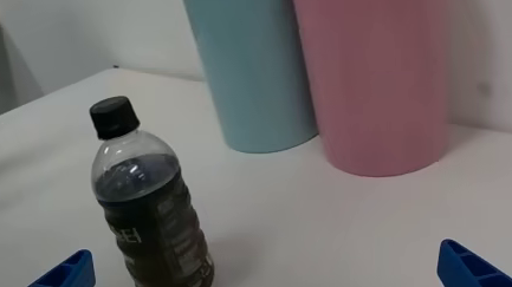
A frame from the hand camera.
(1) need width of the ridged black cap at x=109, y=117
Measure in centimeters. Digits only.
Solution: 2.9
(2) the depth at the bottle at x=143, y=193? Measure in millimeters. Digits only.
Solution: 339
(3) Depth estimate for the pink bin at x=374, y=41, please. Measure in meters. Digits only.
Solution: 0.440
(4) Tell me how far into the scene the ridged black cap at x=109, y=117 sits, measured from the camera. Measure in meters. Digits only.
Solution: 0.330
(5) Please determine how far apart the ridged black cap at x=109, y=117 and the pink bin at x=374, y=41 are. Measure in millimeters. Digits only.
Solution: 251
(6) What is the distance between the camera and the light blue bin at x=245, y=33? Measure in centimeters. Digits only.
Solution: 53.5
